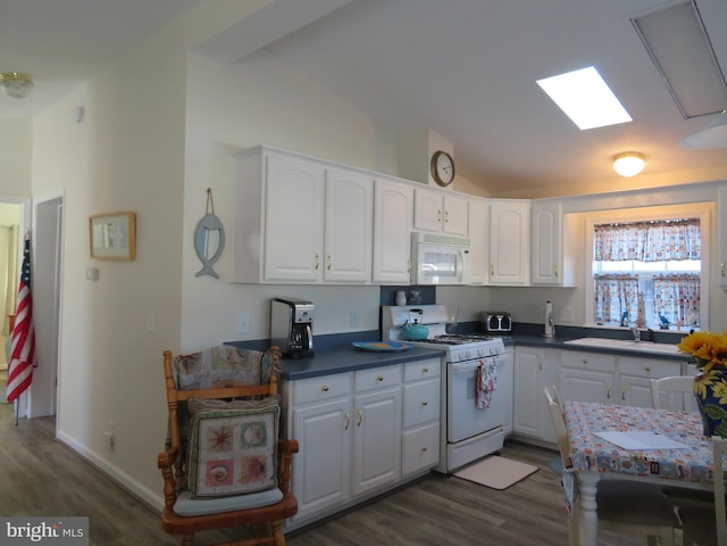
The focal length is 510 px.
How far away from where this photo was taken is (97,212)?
12.3 feet

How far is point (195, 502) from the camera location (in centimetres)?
218

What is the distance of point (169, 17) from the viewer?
3.00 metres

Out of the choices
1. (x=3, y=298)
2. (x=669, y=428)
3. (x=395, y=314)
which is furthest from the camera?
(x=3, y=298)

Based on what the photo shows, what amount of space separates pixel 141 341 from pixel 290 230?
1202 mm

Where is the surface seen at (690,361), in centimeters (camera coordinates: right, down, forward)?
(226, 61, 353)

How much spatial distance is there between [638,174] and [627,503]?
3.14 meters

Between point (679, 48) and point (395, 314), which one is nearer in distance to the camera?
point (679, 48)

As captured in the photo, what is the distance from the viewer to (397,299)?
418 cm

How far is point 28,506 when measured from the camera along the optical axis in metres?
3.04

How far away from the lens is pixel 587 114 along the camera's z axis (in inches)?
146

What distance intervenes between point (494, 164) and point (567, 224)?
2.81ft

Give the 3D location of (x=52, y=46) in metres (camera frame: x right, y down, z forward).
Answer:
(-1.95, -1.42, 3.20)

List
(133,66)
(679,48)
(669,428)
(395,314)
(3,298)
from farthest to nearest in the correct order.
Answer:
(3,298) > (395,314) > (133,66) > (679,48) > (669,428)

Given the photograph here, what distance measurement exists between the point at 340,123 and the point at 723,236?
9.50 ft

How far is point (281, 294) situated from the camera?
3.39m

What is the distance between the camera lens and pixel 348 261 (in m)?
3.39

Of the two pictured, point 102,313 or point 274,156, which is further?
point 102,313

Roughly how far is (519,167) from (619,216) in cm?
100

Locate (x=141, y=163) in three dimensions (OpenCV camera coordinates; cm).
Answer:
(-143, -71, 329)

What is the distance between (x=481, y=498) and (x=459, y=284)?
5.75 ft

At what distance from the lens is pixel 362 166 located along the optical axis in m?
4.03

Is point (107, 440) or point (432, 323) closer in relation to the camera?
point (107, 440)
